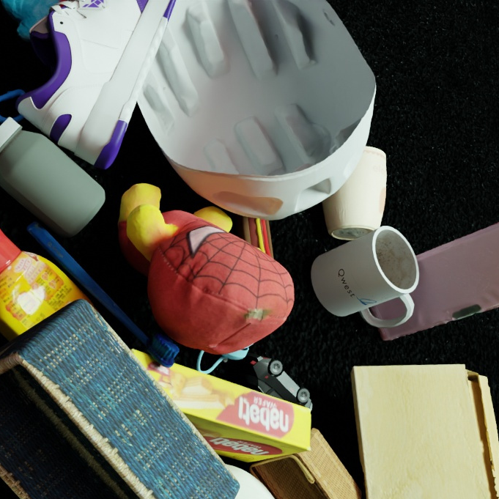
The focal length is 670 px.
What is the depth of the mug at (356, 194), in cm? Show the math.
Edges: (386, 158), (328, 233)
Real size: about 12.3 cm
Apparent size = sqrt((386 - 328)^2 + (233 - 158)^2) = 95 px
Distance = focal length * real size / apparent size = 670 * 12.3 / 95 = 86.7 cm
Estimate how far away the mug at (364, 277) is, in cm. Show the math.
Edges: (310, 275), (419, 275)
Real size: about 13.2 cm
Apparent size = 419 - 310 = 109 px
Distance = focal length * real size / apparent size = 670 * 13.2 / 109 = 81.1 cm
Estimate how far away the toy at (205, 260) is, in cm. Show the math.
Edges: (121, 197), (273, 331)
Real size: about 18.0 cm
Apparent size = sqrt((273 - 121)^2 + (331 - 197)^2) = 203 px
Distance = focal length * real size / apparent size = 670 * 18.0 / 203 = 59.4 cm
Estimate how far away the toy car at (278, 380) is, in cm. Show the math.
Edges: (246, 359), (312, 409)
Real size: about 8.6 cm
Apparent size = sqrt((312 - 246)^2 + (409 - 359)^2) = 83 px
Distance = focal length * real size / apparent size = 670 * 8.6 / 83 = 69.4 cm
